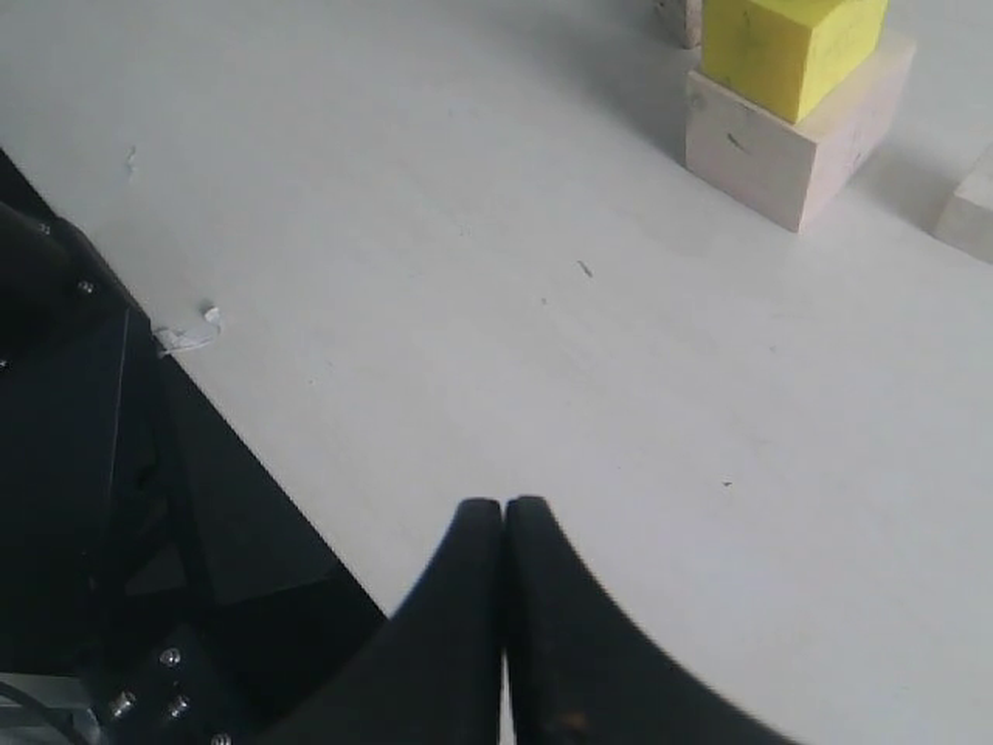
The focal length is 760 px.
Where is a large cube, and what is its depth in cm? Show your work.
Position in the image: (781, 53)
Edge pixels: (703, 61), (863, 61)
Span in pixels = 863 - 703 = 160 px
True span ≈ 7.8 cm
Depth = focal length * true span / span in pixels = 760 * 7.8 / 160 = 37.0 cm
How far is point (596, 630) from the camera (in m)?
0.079
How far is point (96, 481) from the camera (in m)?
0.472
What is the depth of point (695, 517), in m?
0.386
